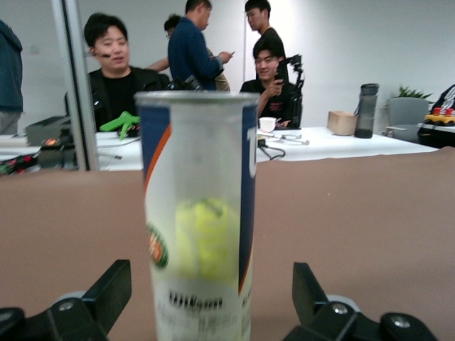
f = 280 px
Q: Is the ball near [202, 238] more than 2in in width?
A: no
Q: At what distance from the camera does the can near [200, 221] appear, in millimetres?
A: Roughly 156mm.
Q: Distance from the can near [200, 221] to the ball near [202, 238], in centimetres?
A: approx 1.1cm
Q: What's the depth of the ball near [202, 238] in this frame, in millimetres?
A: I'd say 160mm.
